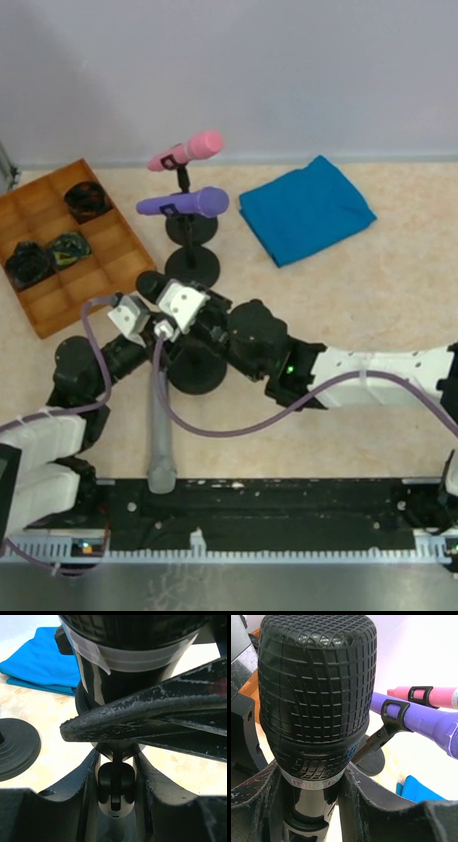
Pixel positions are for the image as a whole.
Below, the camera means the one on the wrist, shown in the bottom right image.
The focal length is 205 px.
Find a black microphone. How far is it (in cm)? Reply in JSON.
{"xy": [317, 695], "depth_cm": 6.9}
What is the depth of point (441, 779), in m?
0.563
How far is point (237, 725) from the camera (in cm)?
11.9
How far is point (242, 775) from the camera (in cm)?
15.3
